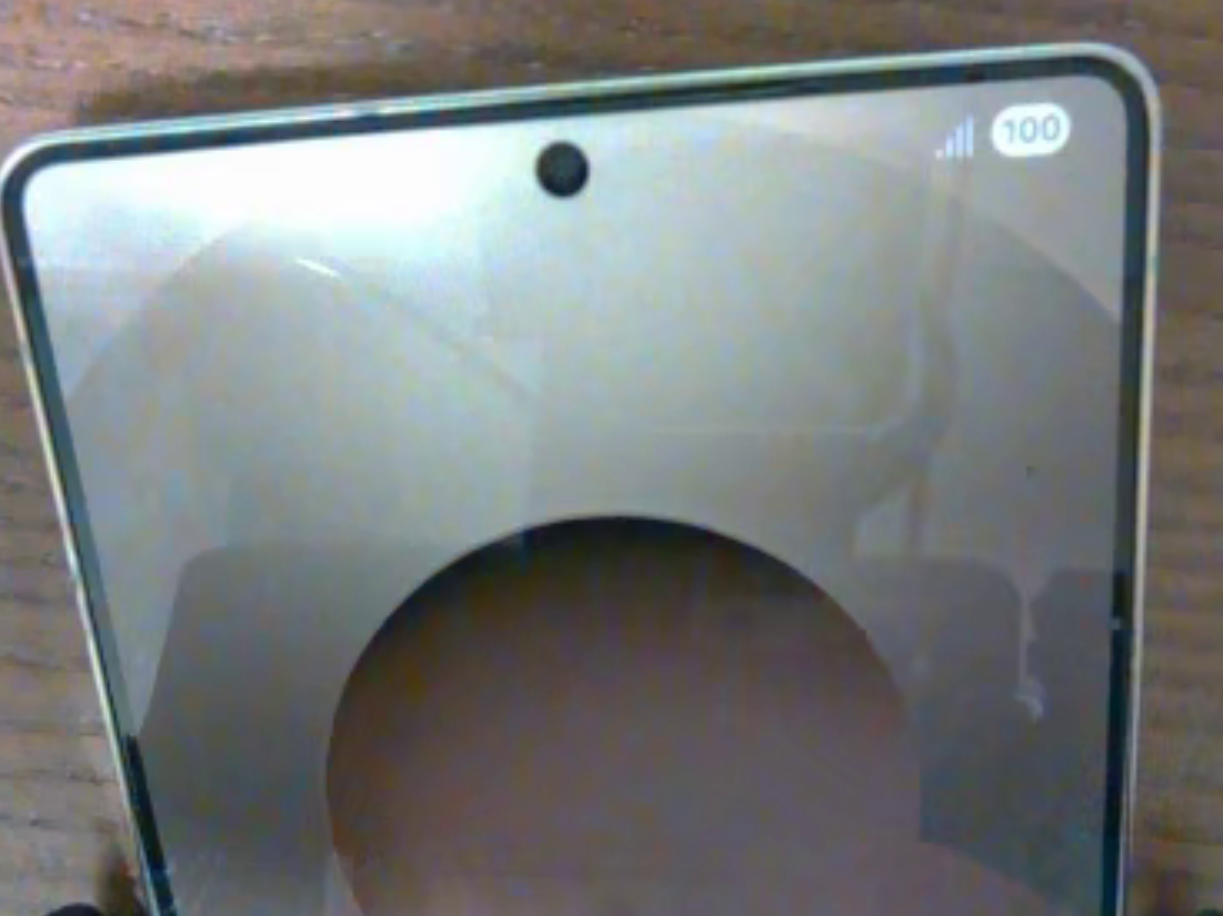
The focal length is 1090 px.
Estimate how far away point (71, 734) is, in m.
0.090
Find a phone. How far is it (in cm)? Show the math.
Location: (591, 401)
Edge pixels: (84, 616), (1138, 616)
Span in pixels = 1138 - 84 = 1054 px
Real span: about 8.5 cm
Depth = focal length * real span / span in pixels = 1090 * 8.5 / 1054 = 8.8 cm
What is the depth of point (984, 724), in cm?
8.9
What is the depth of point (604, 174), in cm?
7.8
